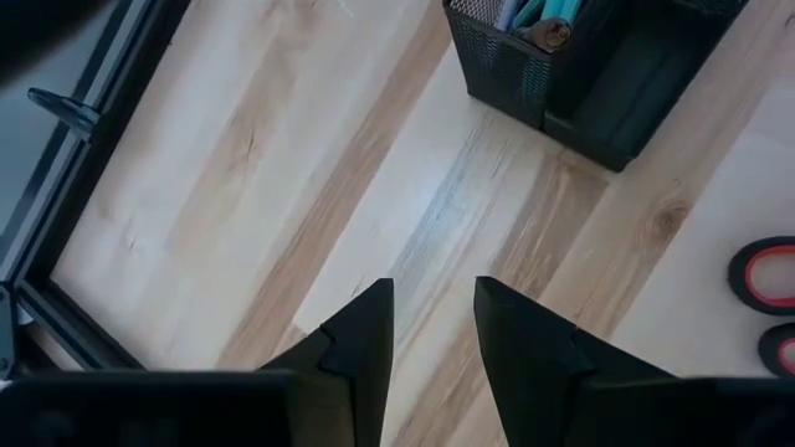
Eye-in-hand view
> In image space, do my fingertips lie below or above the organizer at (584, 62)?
Below.
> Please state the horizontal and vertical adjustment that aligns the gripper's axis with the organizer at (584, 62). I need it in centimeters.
9.2 cm right / 6.6 cm up.
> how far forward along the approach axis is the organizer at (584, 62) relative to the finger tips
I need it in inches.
5.7 in.
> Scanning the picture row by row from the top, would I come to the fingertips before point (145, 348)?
Yes.
